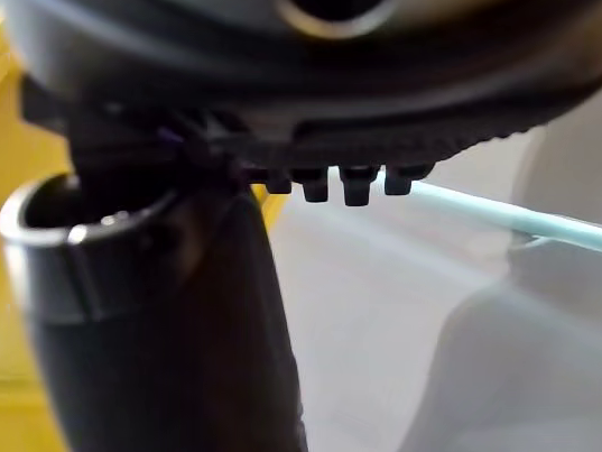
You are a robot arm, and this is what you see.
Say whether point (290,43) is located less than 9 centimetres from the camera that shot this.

yes

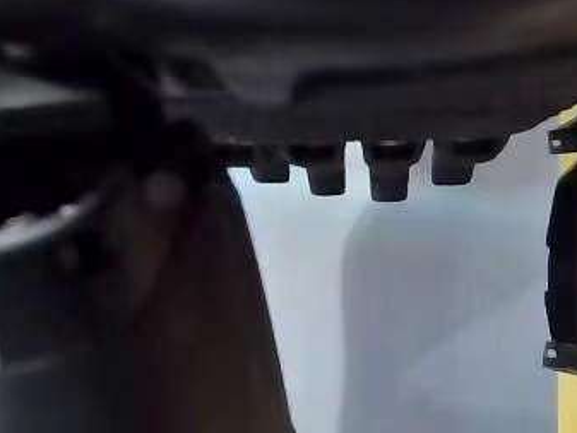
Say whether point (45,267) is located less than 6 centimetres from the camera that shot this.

yes

